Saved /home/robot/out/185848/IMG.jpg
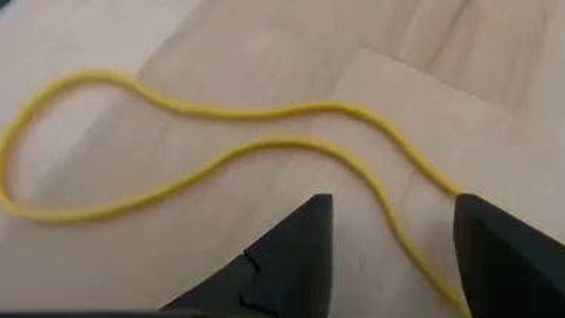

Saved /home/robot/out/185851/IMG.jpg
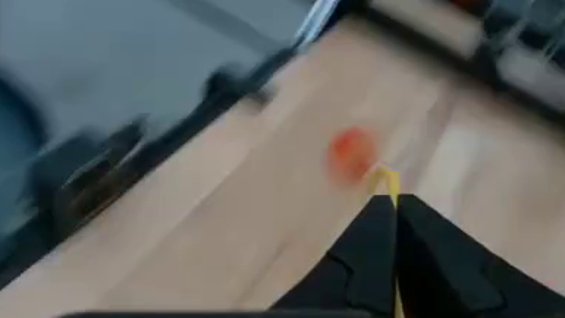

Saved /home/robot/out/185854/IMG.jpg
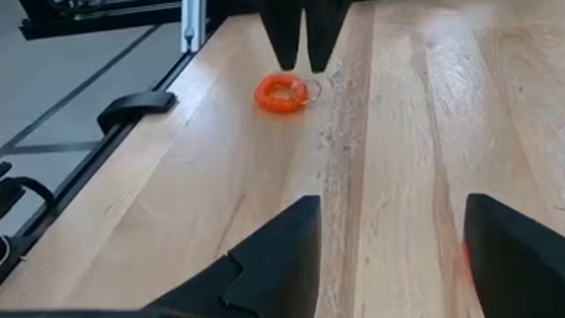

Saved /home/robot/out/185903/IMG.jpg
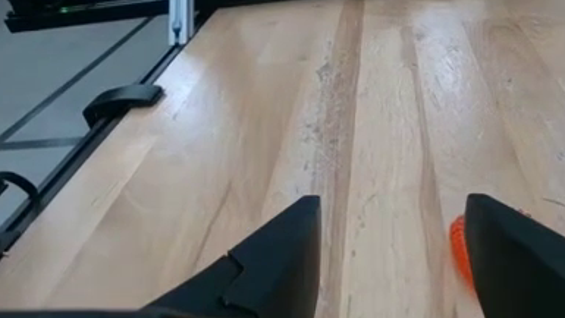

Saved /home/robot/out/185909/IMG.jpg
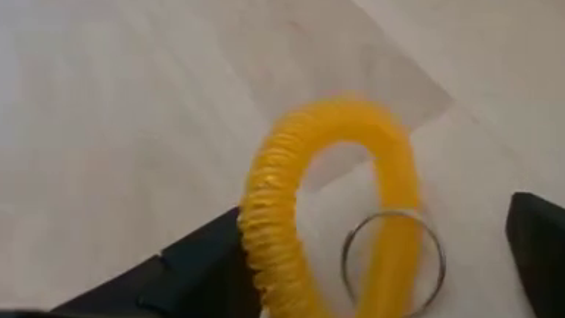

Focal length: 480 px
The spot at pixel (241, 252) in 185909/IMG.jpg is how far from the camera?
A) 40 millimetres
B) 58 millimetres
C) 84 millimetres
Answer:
C)
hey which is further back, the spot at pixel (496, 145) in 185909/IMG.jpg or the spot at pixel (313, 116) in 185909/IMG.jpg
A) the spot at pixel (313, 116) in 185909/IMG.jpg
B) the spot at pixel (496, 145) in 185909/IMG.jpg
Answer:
B)
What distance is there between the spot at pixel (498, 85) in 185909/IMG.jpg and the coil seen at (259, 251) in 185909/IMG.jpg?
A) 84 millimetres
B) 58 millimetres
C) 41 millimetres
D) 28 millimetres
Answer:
A)
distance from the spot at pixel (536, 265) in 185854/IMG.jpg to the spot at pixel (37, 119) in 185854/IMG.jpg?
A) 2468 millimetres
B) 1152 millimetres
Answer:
A)
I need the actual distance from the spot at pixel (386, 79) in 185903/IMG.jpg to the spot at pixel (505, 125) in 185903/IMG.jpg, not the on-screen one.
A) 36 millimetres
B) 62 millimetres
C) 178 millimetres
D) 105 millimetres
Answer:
D)
